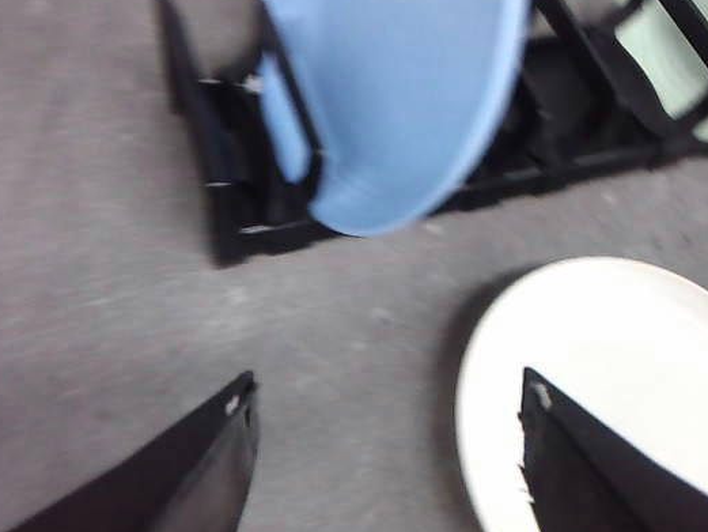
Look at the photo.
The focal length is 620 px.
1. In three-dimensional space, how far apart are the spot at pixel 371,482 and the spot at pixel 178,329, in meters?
roughly 0.124 m
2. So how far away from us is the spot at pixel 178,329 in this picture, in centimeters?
roughly 32.5 cm
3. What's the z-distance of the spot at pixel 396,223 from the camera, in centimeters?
roughly 28.2 cm
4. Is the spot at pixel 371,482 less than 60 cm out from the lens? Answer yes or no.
yes
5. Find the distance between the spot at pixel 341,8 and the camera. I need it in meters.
roughly 0.343 m
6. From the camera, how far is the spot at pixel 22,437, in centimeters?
roughly 29.2 cm
